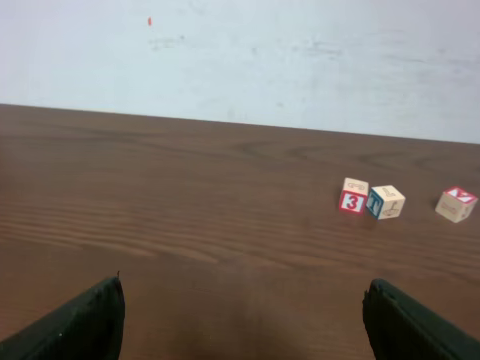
Relative to the gripper, how far over to the left or right is the blue-sided cube at (386, 203)?
Answer:
Something like 0.165 m to the right.
If I wanted my jaws lined up with the red-faced cube at (456, 203), how far would I slide sideways?
Answer:
Around 0.255 m to the right.
Along the tool's pointing axis, how far past the tip is the red-faced cube at (456, 203)?
Answer:
The red-faced cube at (456, 203) is 0.267 m ahead.
Is the gripper going to be short of the blue-sided cube at (386, 203) even after moving 0.33 m in the direction it points? Yes or no?
Answer:
no
